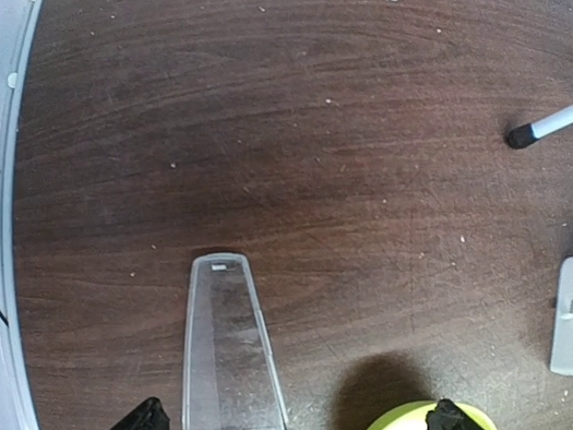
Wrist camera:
- Along the viewing direction, how far away is the point at [148, 63]?
- Estimated at 28.1 cm.
- how far is it the cover at [230, 369] to the point at [448, 2]
- 39.5 cm or so.
- I'd like the distance from the camera to the cover at [230, 369].
- 24.1 cm, roughly.
- Figure out whether the point at [148, 416] or the point at [133, 134] is nearer the camera.
- The point at [148, 416].
